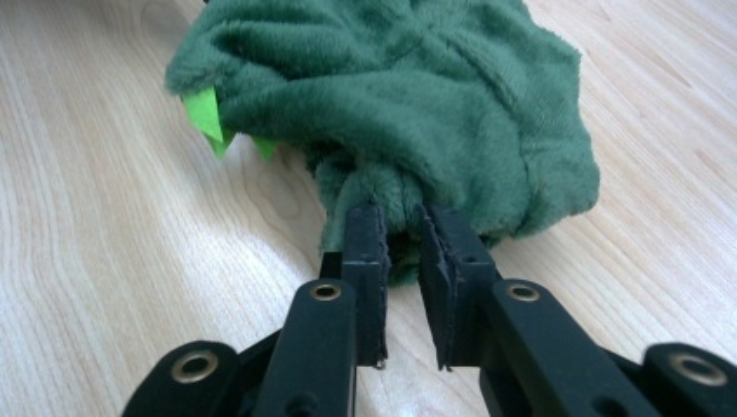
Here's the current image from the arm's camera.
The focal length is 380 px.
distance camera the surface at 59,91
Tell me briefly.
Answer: Along the camera's viewing axis, the surface at 59,91 is 0.156 m out.
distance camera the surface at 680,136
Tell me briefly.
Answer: Along the camera's viewing axis, the surface at 680,136 is 0.224 m out.
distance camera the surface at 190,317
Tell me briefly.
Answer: Along the camera's viewing axis, the surface at 190,317 is 0.124 m out.
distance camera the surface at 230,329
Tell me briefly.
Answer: Along the camera's viewing axis, the surface at 230,329 is 0.124 m out.
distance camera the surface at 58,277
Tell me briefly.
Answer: Along the camera's viewing axis, the surface at 58,277 is 0.122 m out.
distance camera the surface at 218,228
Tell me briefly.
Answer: Along the camera's viewing axis, the surface at 218,228 is 0.141 m out.
